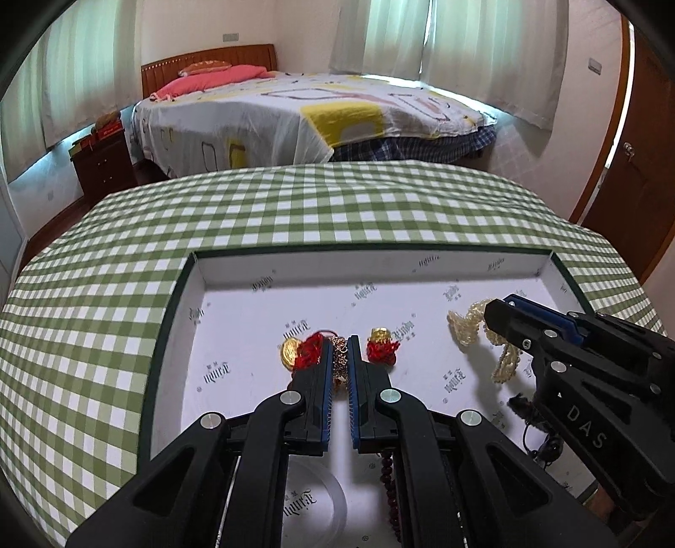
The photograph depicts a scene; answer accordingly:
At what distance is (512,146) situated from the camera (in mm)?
1167

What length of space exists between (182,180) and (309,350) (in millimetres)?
404

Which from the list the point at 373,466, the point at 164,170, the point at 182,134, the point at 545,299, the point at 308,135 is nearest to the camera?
the point at 373,466

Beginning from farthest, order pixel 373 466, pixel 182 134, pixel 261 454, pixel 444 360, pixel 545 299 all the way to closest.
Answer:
1. pixel 182 134
2. pixel 545 299
3. pixel 444 360
4. pixel 373 466
5. pixel 261 454

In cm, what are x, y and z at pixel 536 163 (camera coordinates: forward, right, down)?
(111.7, 119.3, -72.4)

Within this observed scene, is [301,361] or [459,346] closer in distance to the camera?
[301,361]

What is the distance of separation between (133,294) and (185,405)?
4.76 inches

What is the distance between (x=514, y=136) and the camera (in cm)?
112.1

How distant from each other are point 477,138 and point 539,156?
49.6 cm

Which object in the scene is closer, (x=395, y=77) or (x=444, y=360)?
(x=444, y=360)

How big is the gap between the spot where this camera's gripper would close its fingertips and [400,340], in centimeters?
5.2

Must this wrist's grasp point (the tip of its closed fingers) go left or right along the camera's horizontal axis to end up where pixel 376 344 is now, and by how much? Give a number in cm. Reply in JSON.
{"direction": "right", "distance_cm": 2.2}

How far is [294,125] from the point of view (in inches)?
15.21

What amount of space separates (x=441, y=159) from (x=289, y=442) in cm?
103.4

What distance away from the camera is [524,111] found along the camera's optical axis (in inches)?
37.04

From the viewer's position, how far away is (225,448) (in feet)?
0.20

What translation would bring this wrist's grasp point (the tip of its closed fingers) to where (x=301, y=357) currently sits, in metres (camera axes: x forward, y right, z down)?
(0.010, -0.022, 0.008)

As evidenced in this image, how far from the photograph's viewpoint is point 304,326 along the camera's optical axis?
0.549 ft

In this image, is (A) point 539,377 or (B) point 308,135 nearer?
(A) point 539,377

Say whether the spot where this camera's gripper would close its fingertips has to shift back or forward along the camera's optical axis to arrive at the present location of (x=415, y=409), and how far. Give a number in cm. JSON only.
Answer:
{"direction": "back", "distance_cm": 6.0}

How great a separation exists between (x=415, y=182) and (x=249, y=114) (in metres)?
0.37

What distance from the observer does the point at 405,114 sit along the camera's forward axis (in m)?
0.56

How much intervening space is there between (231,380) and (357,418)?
0.10 meters

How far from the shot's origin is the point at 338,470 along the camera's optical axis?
0.11 meters

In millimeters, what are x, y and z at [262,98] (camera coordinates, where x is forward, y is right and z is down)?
(474, -184, -432)

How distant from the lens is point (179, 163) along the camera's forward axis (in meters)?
0.82

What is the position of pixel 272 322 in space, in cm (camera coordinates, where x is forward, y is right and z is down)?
(16.8, -4.6, 2.7)
